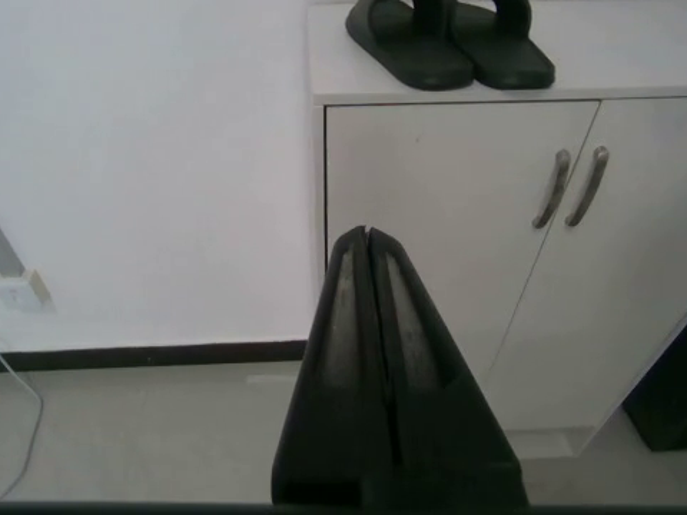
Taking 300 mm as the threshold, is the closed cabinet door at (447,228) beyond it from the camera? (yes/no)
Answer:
yes
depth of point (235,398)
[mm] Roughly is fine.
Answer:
1086 mm
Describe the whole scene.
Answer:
A dark gripper points into a room with a pale wall and a light floor. To the right is a white cabinet with two closed doors and curved metal handles, and a pair of dark slippers or sandals sits on top. A thin pale cable runs along the floor at the left.
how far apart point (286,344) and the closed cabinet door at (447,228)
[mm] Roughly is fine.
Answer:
677 mm
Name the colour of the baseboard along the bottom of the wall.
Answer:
Dark brown or black
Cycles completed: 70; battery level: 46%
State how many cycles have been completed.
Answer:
70 cycles have been completed.
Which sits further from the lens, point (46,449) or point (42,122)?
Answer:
point (46,449)
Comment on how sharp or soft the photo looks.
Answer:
The photo looks somewhat soft, with little fine detail.
